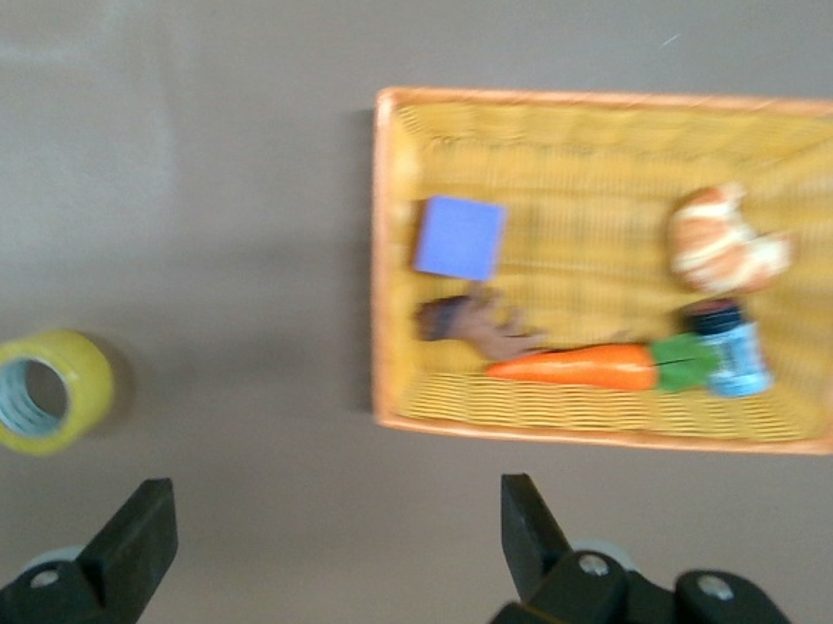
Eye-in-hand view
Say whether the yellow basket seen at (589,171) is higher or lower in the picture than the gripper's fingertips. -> Higher.
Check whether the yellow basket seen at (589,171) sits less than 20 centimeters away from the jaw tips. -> No.
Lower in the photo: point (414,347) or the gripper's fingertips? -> The gripper's fingertips.
